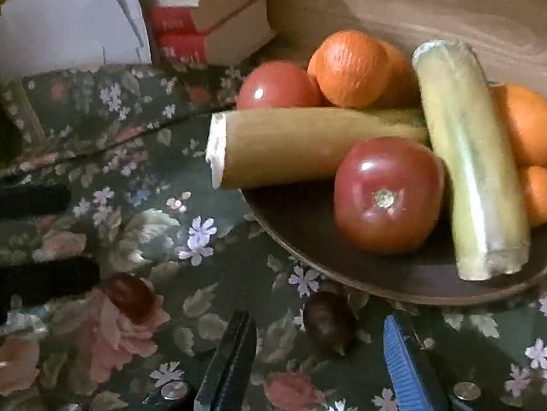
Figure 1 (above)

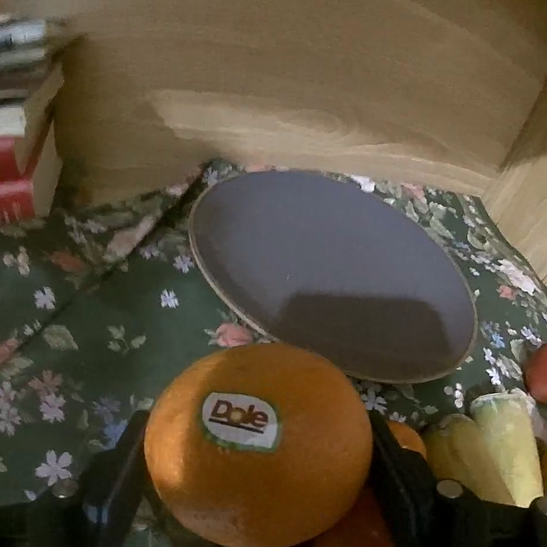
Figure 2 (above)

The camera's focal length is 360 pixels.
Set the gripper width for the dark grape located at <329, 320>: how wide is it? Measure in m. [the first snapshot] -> 0.024
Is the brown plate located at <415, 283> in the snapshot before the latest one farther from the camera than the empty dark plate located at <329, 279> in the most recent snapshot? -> no
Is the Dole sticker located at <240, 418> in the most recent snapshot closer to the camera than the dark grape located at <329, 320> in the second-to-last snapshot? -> yes
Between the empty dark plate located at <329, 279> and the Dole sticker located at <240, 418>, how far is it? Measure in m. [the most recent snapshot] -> 0.151
